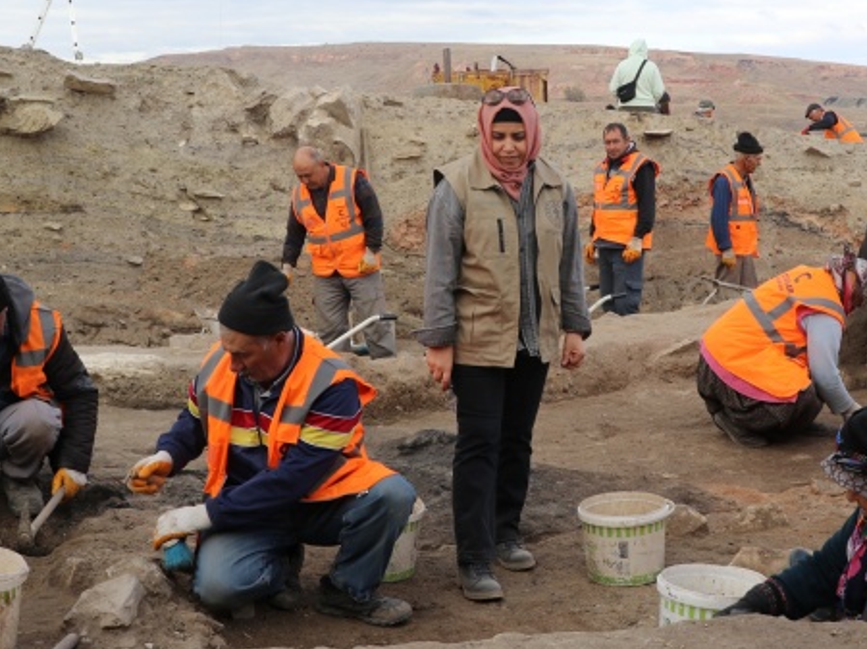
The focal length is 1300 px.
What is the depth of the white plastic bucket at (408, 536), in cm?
446.5
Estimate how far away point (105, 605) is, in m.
3.68
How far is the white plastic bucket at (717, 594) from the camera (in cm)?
377.3
